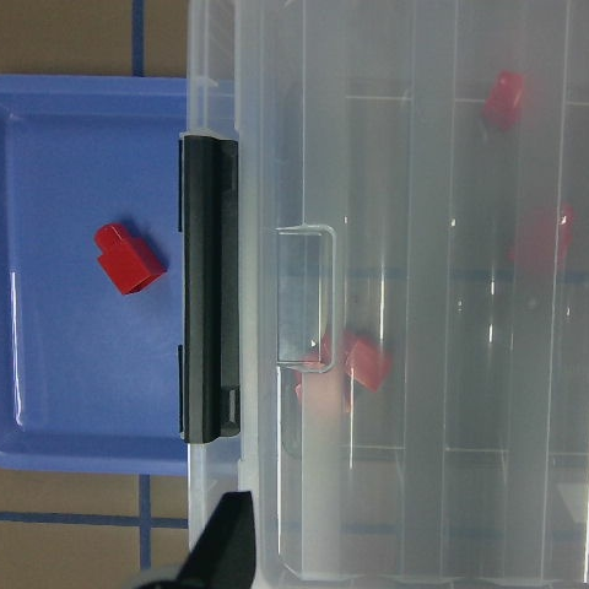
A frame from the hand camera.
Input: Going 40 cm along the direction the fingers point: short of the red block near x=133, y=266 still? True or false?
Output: false
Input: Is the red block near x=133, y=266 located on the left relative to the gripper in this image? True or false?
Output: true
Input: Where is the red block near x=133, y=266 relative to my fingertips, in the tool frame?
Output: left: 21.1 cm, then up: 4.8 cm, then forward: 29.7 cm
